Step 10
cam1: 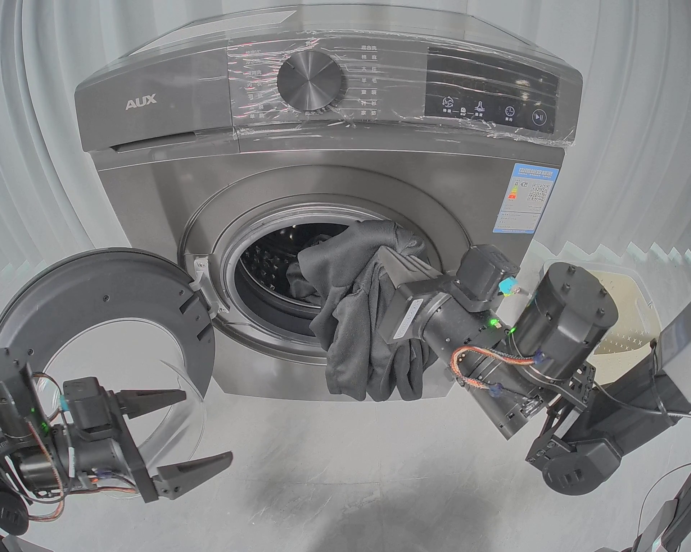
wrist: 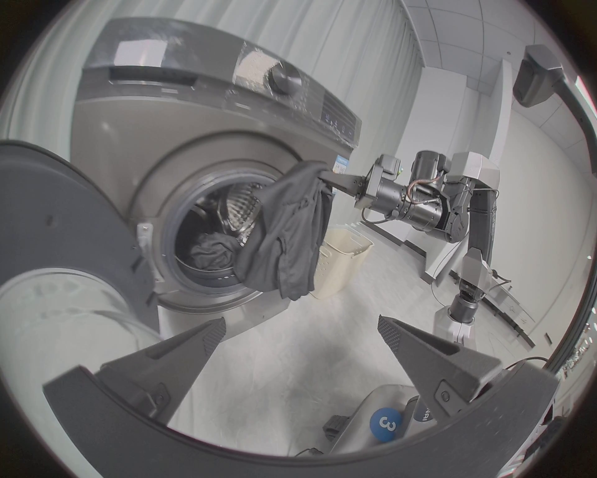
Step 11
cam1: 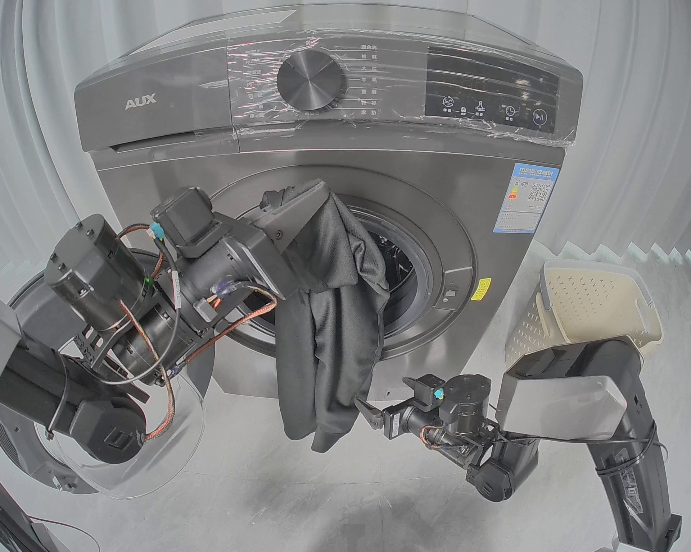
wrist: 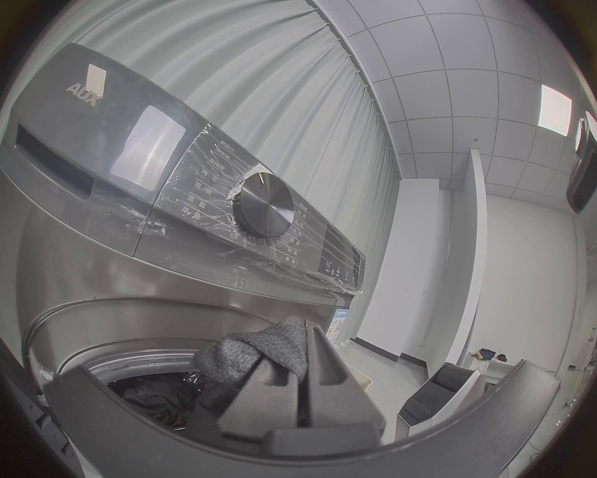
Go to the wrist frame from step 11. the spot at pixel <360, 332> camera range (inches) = 84
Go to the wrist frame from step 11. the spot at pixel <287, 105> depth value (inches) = 30
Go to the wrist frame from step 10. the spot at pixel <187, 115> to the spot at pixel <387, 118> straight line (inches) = 80
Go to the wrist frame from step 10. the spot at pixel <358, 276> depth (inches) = 49
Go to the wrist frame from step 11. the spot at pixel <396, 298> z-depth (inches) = 80
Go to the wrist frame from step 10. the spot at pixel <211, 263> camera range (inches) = 17
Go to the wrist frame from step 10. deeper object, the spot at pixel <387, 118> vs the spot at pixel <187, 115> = spot at pixel <387, 118>
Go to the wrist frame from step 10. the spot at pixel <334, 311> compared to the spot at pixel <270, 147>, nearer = spot at pixel <270, 147>
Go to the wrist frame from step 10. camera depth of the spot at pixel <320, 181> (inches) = 10
